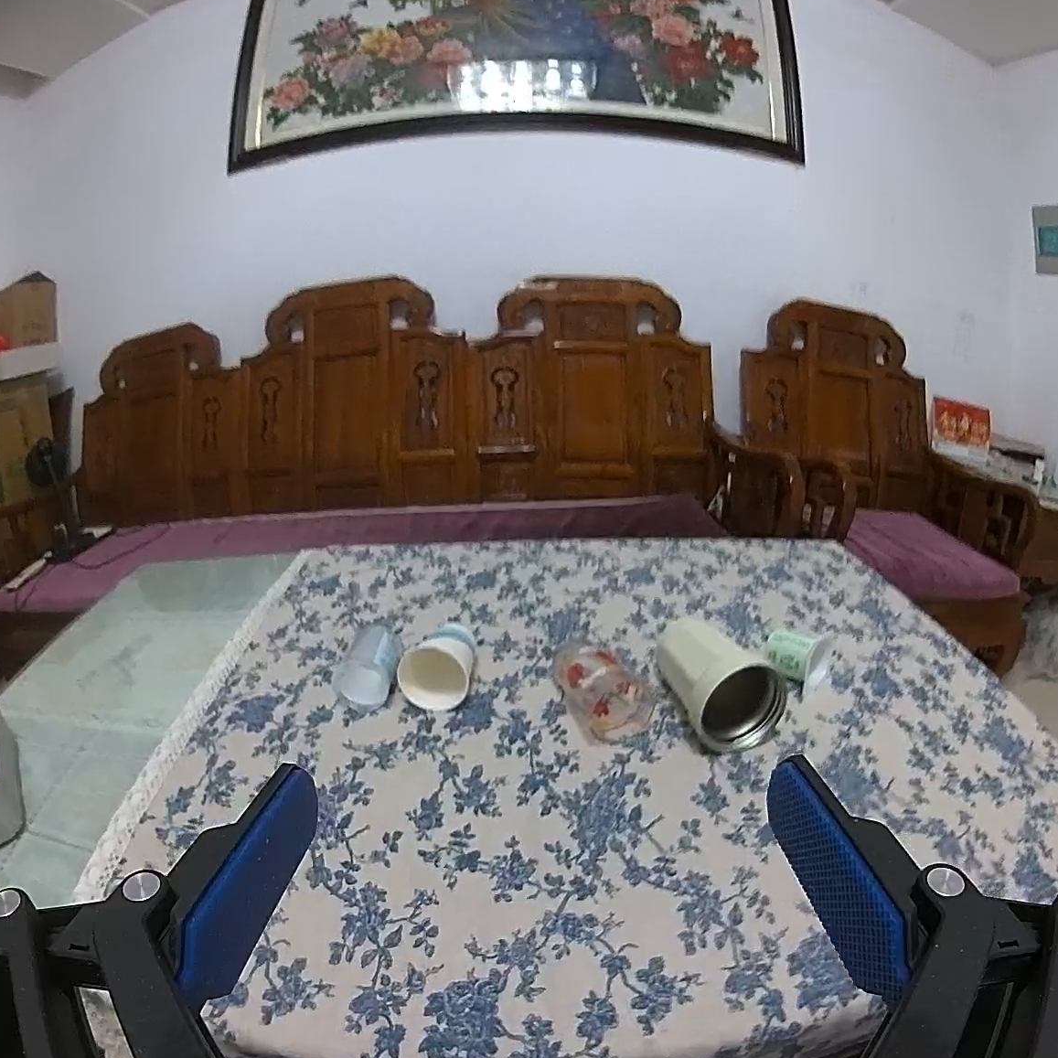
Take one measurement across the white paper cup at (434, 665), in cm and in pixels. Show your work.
True size ≈ 7.2 cm
Endpoints: (400, 660), (473, 672)
Size in pixels = √((473 − 400)² + (672 − 660)²) = 74 px
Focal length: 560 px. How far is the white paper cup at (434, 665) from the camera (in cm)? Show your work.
Distance from the camera = focal length × true size / size in pixels = 560 × 7.2 / 74 = 54.5 cm
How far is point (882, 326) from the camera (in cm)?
143.8
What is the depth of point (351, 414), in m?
1.492
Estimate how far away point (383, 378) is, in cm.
147.2
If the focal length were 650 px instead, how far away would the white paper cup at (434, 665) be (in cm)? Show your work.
Distance from the camera = focal length × true size / size in pixels = 650 × 7.2 / 74 = 63.2 cm
